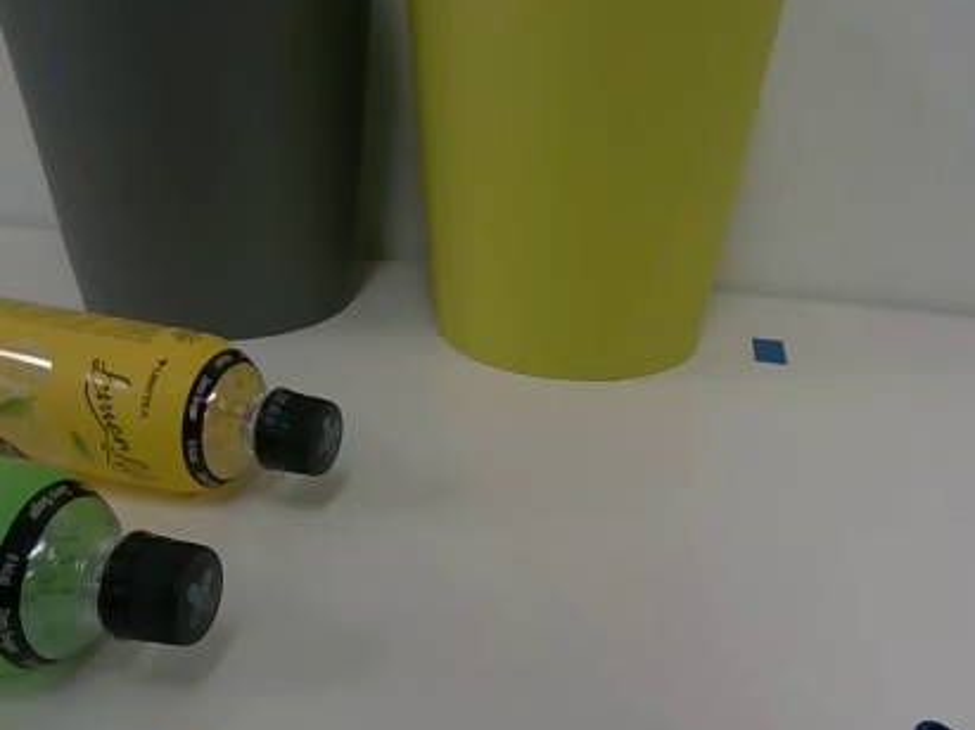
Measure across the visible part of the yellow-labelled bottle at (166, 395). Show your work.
Actual size ≈ 6.1 cm
Edges: (151, 487), (177, 330)
Apparent size = √((177 - 151)² + (487 - 330)²) = 159 px
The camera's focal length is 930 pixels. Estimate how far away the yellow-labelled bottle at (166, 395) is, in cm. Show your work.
Distance from the camera = focal length × actual size / apparent size = 930 × 6.1 / 159 = 35.7 cm
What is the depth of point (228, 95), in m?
0.44
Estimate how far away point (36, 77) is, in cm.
43.8
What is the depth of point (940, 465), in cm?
44.6
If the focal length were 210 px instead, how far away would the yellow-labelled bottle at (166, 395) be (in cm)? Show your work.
Distance from the camera = focal length × actual size / apparent size = 210 × 6.1 / 159 = 8.1 cm
